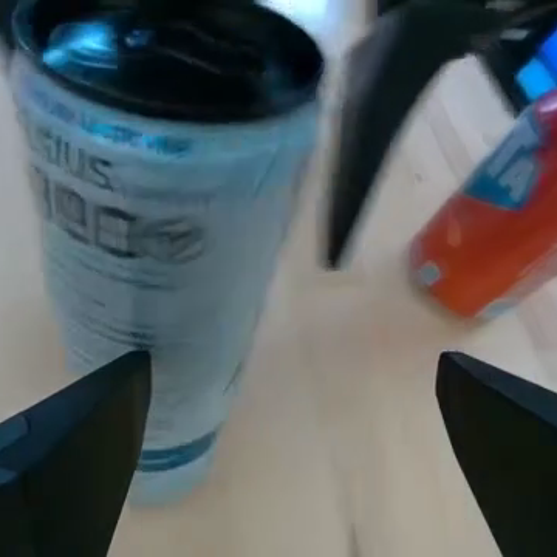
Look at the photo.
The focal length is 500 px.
required lateral move for the tall silver can @ (166, 232) = Left.
